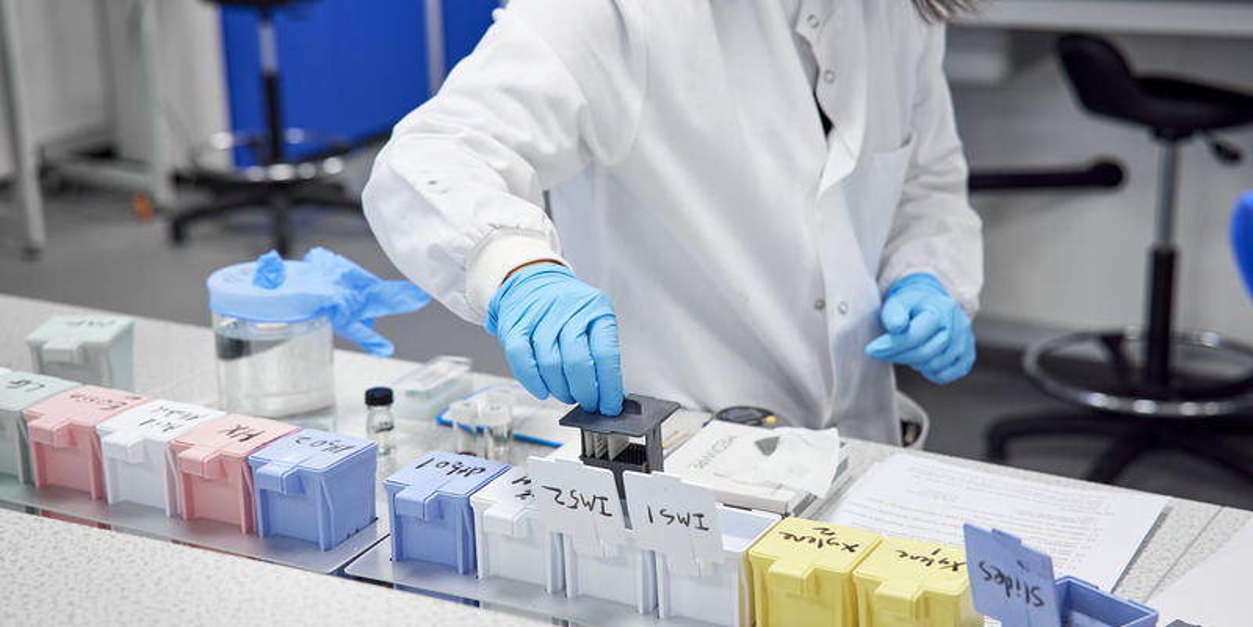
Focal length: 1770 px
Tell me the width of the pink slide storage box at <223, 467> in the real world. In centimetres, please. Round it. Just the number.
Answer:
8
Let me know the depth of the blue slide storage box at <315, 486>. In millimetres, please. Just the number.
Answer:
1169
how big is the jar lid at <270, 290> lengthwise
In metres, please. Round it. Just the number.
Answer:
0.09
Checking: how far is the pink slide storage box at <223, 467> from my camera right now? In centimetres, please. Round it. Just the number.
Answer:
119
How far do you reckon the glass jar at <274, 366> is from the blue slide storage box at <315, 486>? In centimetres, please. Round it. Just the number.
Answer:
25
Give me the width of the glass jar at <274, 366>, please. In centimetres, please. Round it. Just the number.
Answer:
9
